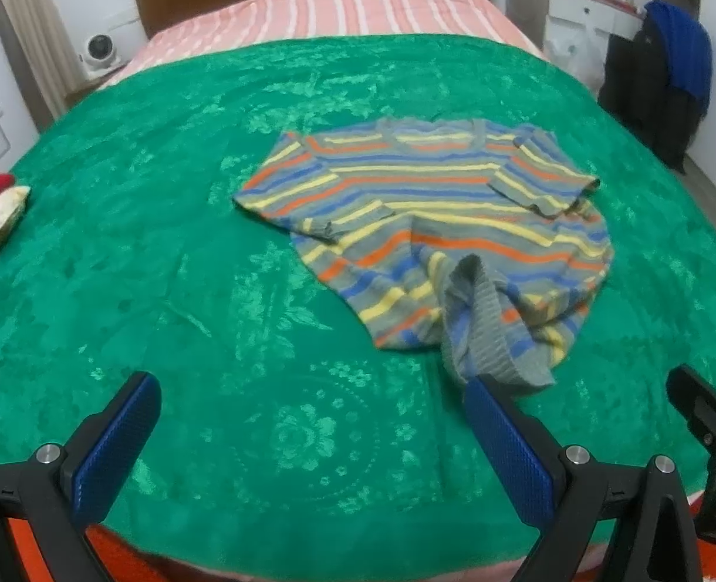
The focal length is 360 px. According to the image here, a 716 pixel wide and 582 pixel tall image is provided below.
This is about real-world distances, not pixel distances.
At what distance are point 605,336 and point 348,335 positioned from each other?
221 mm

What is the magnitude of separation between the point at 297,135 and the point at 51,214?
1.436 ft

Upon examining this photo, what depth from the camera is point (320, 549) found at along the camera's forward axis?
0.19m

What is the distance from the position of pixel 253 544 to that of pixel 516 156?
451mm

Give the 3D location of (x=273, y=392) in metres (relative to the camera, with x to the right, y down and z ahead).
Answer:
(-0.061, 0.076, 0.257)

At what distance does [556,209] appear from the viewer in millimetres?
322

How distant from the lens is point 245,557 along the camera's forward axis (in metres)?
0.18

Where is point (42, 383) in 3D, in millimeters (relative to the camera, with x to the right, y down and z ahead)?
(-315, 102, 255)

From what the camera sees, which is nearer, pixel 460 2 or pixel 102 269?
pixel 102 269

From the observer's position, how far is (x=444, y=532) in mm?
188

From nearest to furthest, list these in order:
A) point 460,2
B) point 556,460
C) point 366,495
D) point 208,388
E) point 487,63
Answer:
1. point 556,460
2. point 366,495
3. point 208,388
4. point 487,63
5. point 460,2

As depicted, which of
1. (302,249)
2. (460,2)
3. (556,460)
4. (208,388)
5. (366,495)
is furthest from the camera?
(460,2)

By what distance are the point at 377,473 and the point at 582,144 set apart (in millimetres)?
484

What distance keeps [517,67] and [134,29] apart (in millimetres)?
1851

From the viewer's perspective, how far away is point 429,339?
0.26 m

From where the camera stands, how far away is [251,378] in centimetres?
26.4

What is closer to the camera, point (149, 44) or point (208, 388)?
point (208, 388)

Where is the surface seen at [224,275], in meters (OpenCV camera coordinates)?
(-0.126, -0.014, 0.327)

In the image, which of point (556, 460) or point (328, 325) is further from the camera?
point (328, 325)

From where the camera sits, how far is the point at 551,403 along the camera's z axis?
23.1cm

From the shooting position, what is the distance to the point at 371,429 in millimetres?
235

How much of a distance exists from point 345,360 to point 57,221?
51.6cm

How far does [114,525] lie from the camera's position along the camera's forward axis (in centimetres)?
18.0
